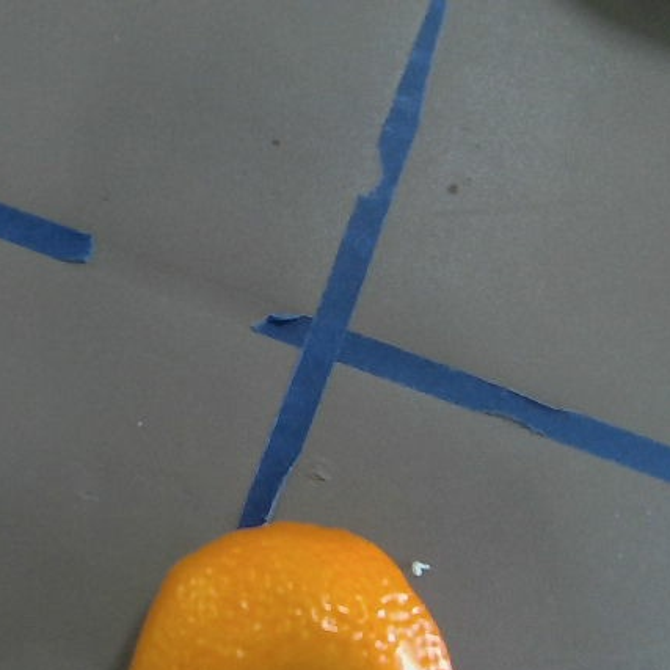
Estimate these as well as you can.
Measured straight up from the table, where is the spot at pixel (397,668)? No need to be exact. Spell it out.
five centimetres
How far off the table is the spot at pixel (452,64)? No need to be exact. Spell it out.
zero centimetres
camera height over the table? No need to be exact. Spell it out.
twenty centimetres
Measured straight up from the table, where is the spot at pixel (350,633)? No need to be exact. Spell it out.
five centimetres
